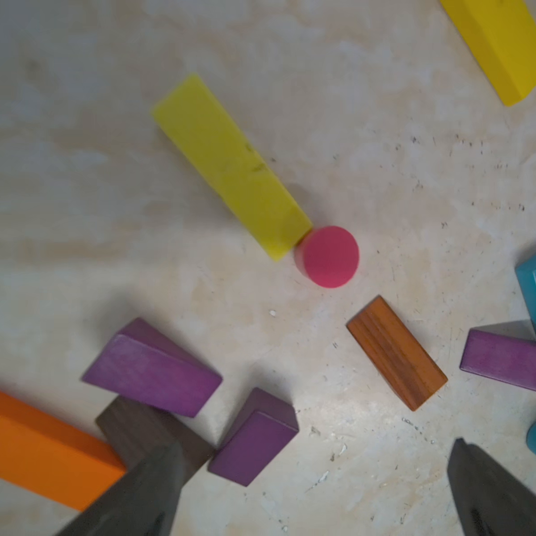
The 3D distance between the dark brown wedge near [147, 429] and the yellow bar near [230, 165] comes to 14 cm.
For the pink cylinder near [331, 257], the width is 3 cm.
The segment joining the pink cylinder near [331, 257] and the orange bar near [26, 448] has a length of 18 cm.
